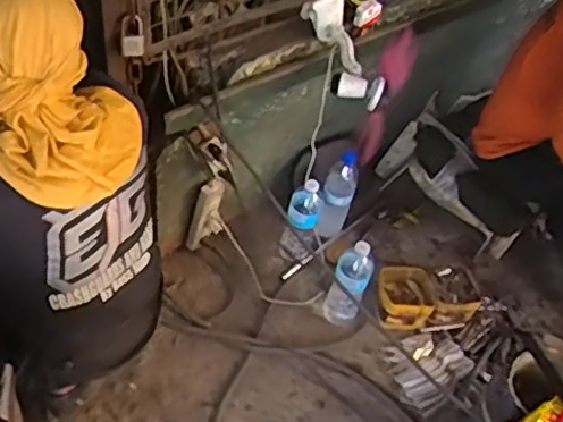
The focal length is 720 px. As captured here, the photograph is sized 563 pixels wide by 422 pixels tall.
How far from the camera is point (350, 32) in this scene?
1667mm

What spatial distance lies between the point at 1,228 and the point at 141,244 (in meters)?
0.248

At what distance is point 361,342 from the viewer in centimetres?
174.9

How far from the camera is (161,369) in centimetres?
163.1

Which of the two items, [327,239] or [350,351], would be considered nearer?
[350,351]

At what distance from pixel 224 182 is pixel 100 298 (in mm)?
523

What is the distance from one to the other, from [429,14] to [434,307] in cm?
73.6

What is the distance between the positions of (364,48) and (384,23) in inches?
5.36

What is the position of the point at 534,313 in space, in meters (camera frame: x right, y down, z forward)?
(0.627, 0.255, 1.828)

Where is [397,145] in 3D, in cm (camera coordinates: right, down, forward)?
(32.5, -18.2, 204.0)

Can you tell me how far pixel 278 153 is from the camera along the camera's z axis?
70.77 inches

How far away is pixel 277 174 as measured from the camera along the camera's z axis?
72.09 inches

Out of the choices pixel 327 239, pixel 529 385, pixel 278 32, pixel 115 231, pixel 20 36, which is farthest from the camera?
pixel 327 239

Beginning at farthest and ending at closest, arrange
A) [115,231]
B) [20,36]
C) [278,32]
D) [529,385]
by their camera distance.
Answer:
1. [278,32]
2. [529,385]
3. [115,231]
4. [20,36]

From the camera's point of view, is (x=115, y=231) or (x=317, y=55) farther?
(x=317, y=55)

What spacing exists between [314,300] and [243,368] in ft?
0.838

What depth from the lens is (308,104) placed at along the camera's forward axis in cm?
177.9

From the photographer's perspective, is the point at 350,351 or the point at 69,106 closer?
the point at 69,106

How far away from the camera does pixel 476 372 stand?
1673 millimetres

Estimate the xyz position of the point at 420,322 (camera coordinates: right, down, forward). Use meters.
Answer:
(0.333, 0.268, 1.753)

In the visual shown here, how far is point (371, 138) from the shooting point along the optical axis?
162.0 cm

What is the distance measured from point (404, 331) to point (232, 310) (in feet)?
1.365

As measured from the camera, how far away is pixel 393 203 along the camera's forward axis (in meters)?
1.922
